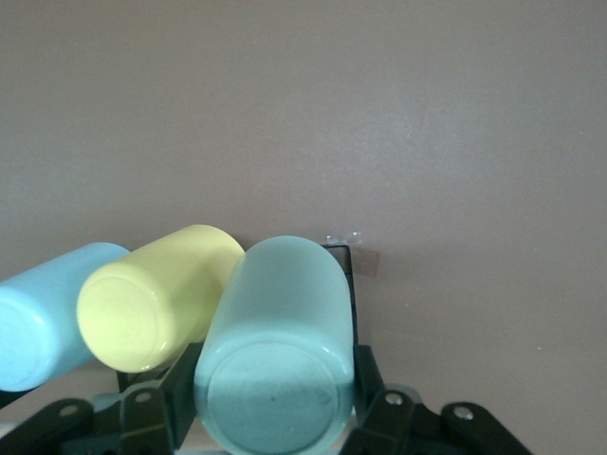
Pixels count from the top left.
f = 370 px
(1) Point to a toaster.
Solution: Not in this picture.
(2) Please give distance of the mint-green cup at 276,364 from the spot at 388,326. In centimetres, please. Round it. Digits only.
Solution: 23
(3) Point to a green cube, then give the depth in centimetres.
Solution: Green cube not found.
